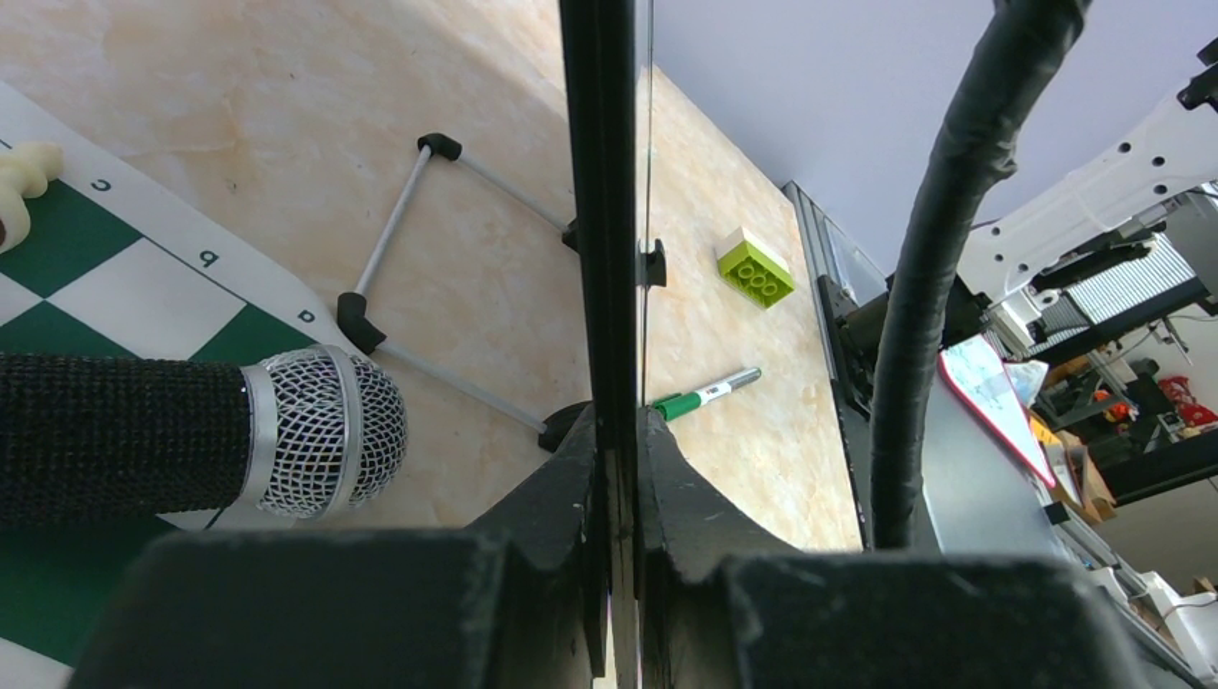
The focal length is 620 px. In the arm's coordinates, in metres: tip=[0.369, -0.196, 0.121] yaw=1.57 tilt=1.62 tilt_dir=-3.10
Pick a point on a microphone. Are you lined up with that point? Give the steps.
Microphone: at (137, 437)
Going straight down, the gripper lands at: (422, 572)
Gap right in the picture ~ -0.090 m
Gap up in the picture ~ -0.008 m, after correcting for the viewing angle (in raw pixels, the point is above the landing spot)
Picture right, in the arm's axes = (cos(yaw), sin(yaw)) = (cos(1.57), sin(1.57)) = (0.001, 1.000)
Picture up, in the arm's axes = (-sin(yaw), cos(yaw)) = (-1.000, 0.001)
Move = gap right * picture right + gap up * picture up = -0.090 * (0.001, 1.000) + (-0.008) * (-1.000, 0.001) = (0.008, -0.090) m
New position = tip + move = (0.369, -0.196) + (0.008, -0.090) = (0.377, -0.286) m
Length of the move = sqrt(0.008**2 + (-0.090)**2) = 0.090 m
Lined up (within 0.02 m)? 0.090 >= 0.02, so no
